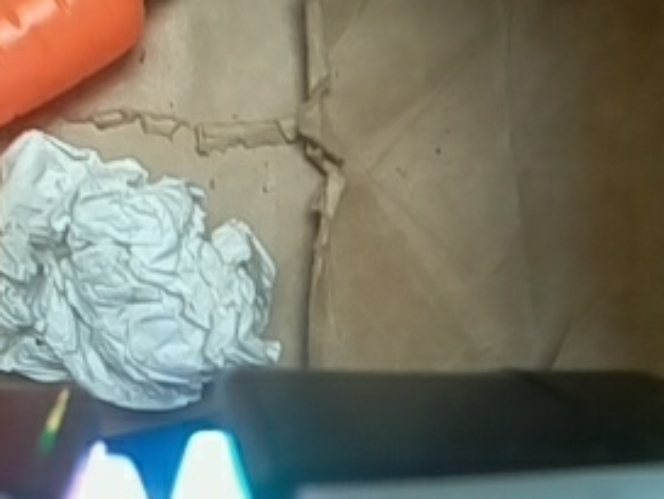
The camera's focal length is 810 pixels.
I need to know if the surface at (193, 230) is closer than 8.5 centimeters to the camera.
nope
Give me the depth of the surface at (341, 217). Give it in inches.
7.6 inches
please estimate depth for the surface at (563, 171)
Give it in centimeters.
20.6 centimeters
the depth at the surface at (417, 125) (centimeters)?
19.9 centimeters
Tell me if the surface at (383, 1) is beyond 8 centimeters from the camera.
yep
